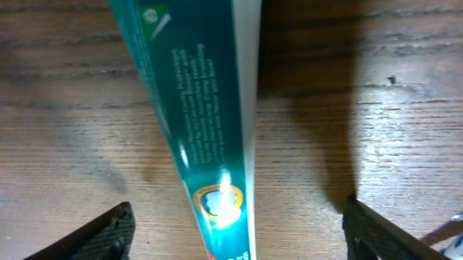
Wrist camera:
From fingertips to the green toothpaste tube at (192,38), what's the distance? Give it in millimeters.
71 mm.

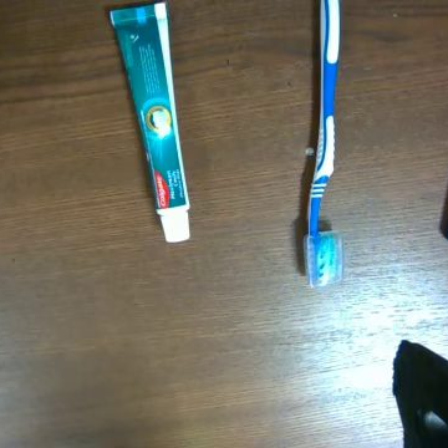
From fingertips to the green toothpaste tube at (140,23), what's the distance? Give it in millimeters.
218 mm.

